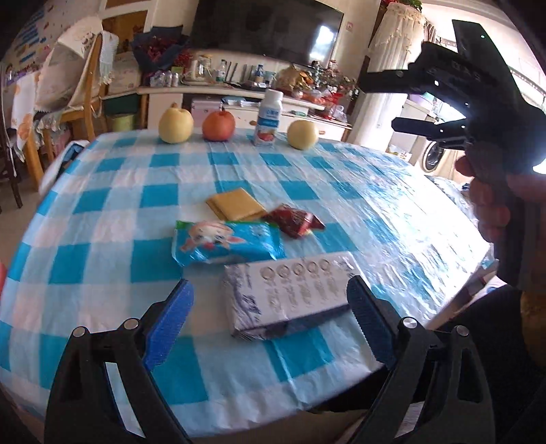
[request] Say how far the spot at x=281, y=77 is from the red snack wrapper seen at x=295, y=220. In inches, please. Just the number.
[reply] 69.4
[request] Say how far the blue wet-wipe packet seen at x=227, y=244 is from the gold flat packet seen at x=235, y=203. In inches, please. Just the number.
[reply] 3.8
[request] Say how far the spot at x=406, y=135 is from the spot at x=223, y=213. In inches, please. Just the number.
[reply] 100.7
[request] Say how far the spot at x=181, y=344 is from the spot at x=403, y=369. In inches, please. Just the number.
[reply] 6.1
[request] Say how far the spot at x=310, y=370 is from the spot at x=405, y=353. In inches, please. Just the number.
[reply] 4.8
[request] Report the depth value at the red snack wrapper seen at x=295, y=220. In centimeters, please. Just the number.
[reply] 25.2
